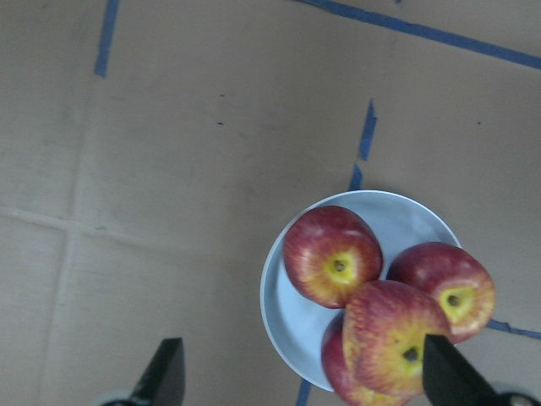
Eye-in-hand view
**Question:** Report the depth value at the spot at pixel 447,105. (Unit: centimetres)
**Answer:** 34.2 cm

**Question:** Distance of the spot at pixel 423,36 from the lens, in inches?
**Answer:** 13.2 in

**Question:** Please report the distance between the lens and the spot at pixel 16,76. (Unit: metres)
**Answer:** 0.331 m

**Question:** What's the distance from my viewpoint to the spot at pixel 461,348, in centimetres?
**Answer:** 36.9 cm

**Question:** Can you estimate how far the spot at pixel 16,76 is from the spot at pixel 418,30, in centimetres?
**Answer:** 34.4 cm

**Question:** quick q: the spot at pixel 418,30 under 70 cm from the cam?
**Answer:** Yep

